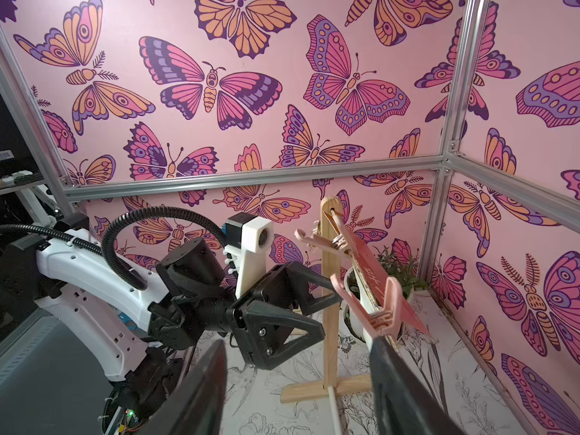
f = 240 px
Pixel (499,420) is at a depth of 0.473 m.
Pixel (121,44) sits 0.543 m from the camera.
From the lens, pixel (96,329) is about 0.429 m away.
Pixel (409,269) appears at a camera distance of 0.579 m.
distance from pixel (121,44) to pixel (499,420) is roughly 1.069 m
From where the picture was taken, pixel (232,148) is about 0.638 m away.
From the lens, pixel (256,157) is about 0.649 m away.
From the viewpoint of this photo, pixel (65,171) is 0.654 m away.
